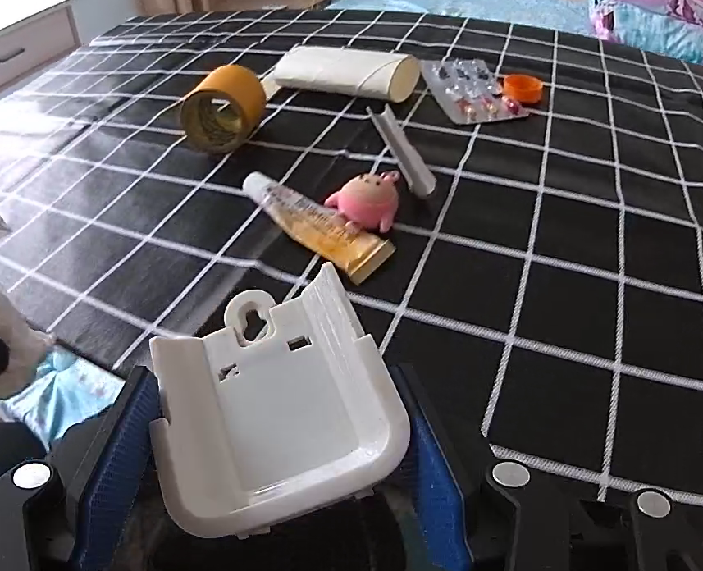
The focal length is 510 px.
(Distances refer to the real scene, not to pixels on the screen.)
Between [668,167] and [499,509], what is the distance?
0.974 ft

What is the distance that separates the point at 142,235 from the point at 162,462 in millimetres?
185

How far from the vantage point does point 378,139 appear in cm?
31.1

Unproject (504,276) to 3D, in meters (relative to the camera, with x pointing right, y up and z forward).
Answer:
(0.070, 0.003, 0.224)

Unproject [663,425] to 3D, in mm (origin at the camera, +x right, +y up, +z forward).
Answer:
(122, -54, 163)

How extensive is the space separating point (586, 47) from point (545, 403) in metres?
0.41

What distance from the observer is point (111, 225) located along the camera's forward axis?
10.56 inches

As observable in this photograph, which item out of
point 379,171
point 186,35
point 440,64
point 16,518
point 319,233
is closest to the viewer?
point 16,518

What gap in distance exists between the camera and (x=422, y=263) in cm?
23.4

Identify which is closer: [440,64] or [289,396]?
[289,396]

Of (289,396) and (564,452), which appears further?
(564,452)

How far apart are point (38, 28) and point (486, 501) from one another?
1.86 m

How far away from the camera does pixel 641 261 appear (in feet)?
0.74

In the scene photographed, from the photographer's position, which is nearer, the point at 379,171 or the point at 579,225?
the point at 579,225

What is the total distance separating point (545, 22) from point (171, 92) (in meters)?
1.43

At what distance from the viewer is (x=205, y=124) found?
304 mm

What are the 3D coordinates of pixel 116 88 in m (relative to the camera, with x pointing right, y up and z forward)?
(-0.222, 0.190, 0.421)

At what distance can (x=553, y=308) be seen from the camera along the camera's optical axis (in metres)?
0.21

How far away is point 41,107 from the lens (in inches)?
16.44

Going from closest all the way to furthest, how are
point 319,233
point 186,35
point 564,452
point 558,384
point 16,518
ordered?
point 16,518
point 564,452
point 558,384
point 319,233
point 186,35

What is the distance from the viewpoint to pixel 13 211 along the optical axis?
0.938 ft

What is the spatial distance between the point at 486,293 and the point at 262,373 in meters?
0.13

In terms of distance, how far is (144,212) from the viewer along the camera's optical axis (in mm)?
275
